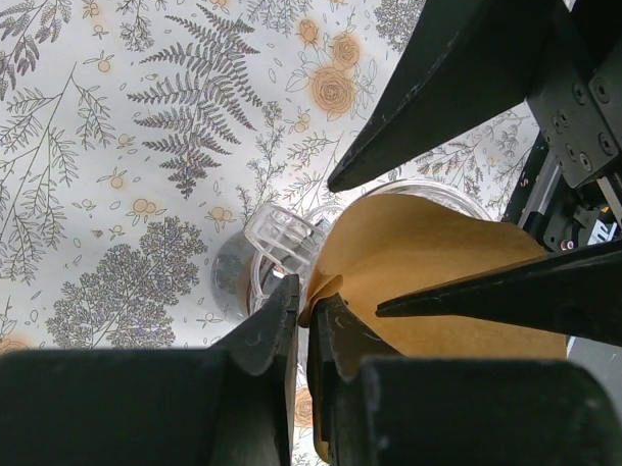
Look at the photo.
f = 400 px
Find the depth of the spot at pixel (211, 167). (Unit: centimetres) That's 33.0 centimetres.
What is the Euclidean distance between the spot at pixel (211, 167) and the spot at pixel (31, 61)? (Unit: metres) 0.145 metres
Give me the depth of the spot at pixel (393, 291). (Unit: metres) About 0.157 metres.
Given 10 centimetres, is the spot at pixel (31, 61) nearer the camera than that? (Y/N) N
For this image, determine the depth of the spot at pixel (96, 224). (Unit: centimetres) Its depth is about 30.0 centimetres.
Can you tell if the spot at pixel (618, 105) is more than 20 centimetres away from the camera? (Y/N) N
